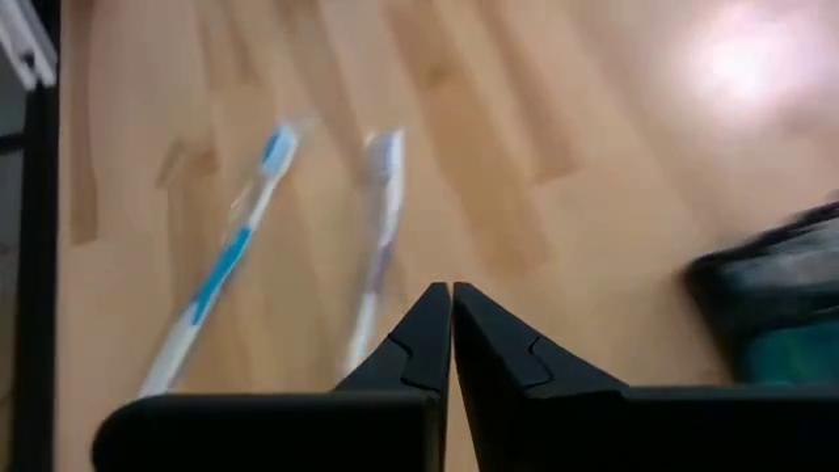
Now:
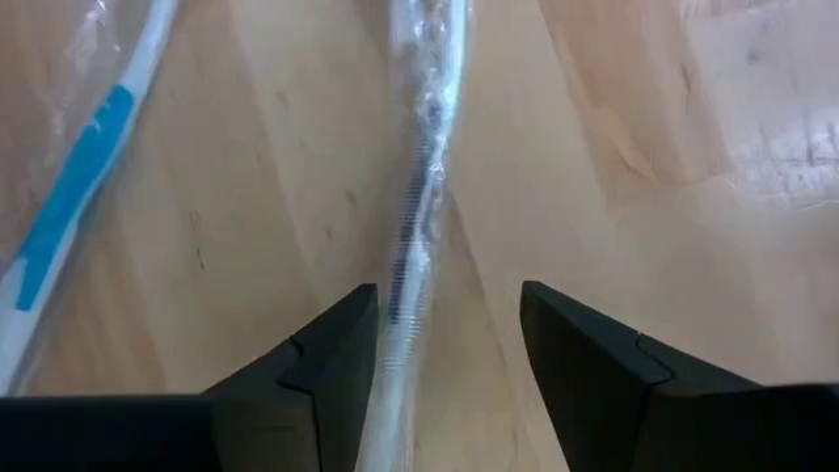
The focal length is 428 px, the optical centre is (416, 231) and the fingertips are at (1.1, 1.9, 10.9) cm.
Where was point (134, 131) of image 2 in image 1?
[248, 247]
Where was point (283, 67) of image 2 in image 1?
[319, 215]
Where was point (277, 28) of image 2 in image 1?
[318, 197]
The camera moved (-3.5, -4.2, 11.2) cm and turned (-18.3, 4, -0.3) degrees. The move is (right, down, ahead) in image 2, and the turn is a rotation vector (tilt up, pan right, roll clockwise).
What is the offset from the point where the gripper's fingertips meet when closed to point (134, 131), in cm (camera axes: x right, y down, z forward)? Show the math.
In image 1: (248, 247)
Lens distortion: small
With the camera's turn undone = (248, 247) rotated by (18.3, -4, 0.3) degrees = (205, 104)
Parallax in x = 205 - 134 = 71 px
Pixels from centre = 205 - 416 = -211 px
Depth = (focal length * move right - pixels from centre * move ahead) / parallax = (428 * (-3.5) - (-211) * 11.2) / 71 = (-1498 - (-2363.2)) / 71 = 865.2 / 71 = 12.2 cm
Right of the camera = (x - centre x) * depth / focal length = (134 - 416) * 12.2 / 428 = -8.0 cm
Down from the camera = (y - centre y) * depth / focal length = (131 - 231) * 12.2 / 428 = -2.9 cm
From the fingertips = (right, down, depth) - fingertips = (-8.0, -2.9, 12.2) - (1.1, 1.9, 10.9) = (-9.1, -4.8, 1.3) cm
If I closed now, would that point be between the fingertips? no
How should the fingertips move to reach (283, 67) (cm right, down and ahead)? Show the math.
In image 1: (319, 215)
Lens distortion: small
With the camera's turn undone = (319, 215) rotated by (18.3, -4, 0.3) degrees = (280, 69)
Parallax in x = 280 - 283 = -3 px, too small to triangulate
Estimated depth ~ 12.0 cm
Right of the camera = (x - centre x) * depth / focal length = (283 - 416) * 12.0 / 428 = -3.7 cm
Down from the camera = (y - centre y) * depth / focal length = (67 - 231) * 12.0 / 428 = -4.6 cm
From the fingertips = (right, down, depth) - fingertips = (-3.7, -4.6, 12.0) - (1.1, 1.9, 10.9) = (-4.8, -6.5, 1.1) cm
If I closed now, would that point be between the fingertips? no
